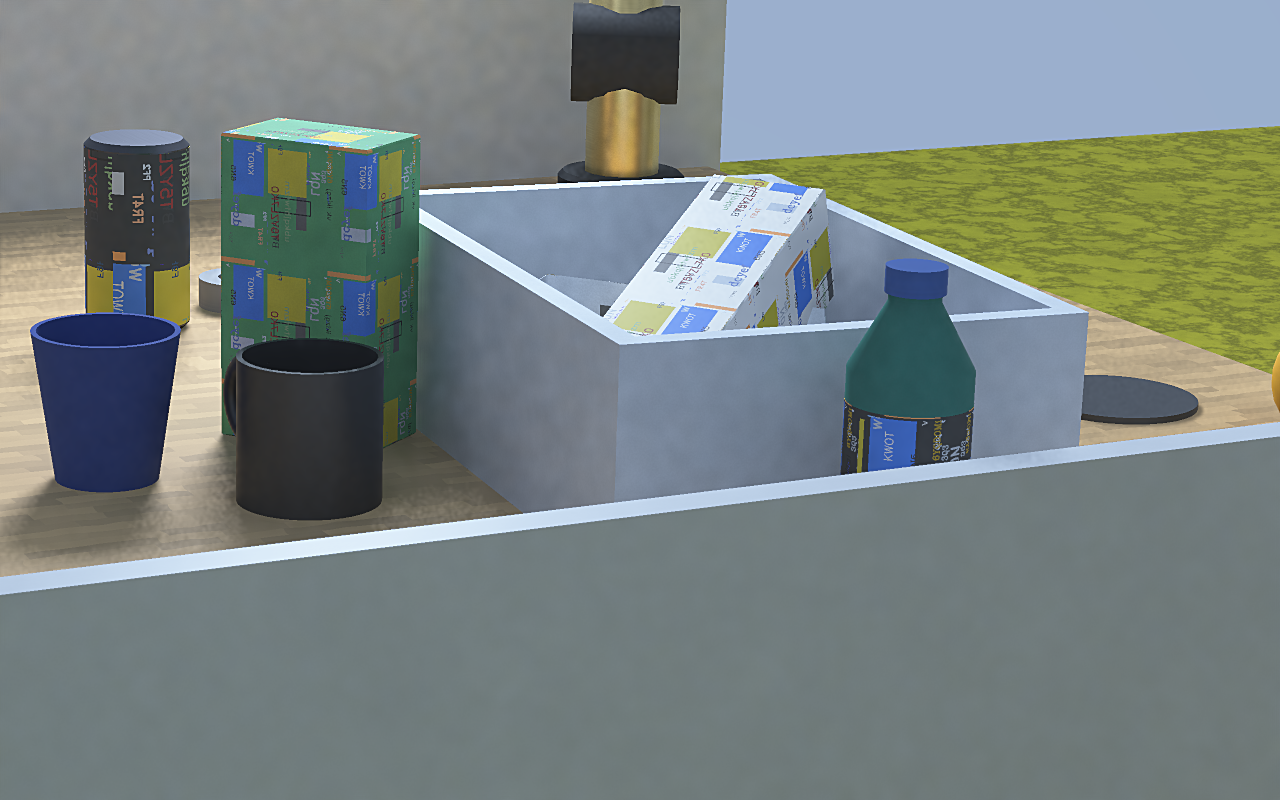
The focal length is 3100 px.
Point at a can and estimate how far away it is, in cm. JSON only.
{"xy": [137, 224], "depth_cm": 193.6}
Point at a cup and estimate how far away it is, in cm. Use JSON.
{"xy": [106, 396], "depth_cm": 161.0}
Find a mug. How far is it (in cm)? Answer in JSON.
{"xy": [307, 427], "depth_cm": 158.3}
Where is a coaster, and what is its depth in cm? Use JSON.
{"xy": [1134, 401], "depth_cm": 187.2}
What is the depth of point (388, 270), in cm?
170.6
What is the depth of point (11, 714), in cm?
115.6
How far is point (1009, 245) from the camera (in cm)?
634.4
